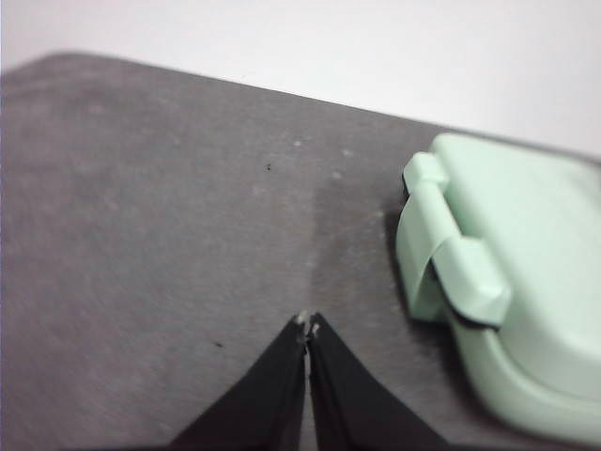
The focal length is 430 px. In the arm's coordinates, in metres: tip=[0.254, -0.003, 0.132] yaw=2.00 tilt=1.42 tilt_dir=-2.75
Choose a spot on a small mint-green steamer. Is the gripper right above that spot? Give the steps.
Small mint-green steamer: at (500, 232)
Spot straight below the gripper: below the picture
Gap right in the picture ≈ 0.122 m
Gap up in the picture ≈ 0.119 m
Picture right, in the arm's axes = (cos(yaw), sin(yaw)) = (cos(2.00), sin(2.00)) = (-0.416, 0.909)
Picture up, in the arm's axes = (-sin(yaw), cos(yaw)) = (-0.909, -0.416)
Move = gap right × picture right + gap up × picture up = 0.122 × (-0.416, 0.909) + 0.119 × (-0.909, -0.416) = (-0.159, 0.061) m
Target = tip + move = (0.254, -0.003) + (-0.159, 0.061) = (0.095, 0.058) m
Distance to move = √((-0.159)² + 0.061²) = 0.170 m
Lined up (within 0.02 m)? 0.170 ≥ 0.02, so no
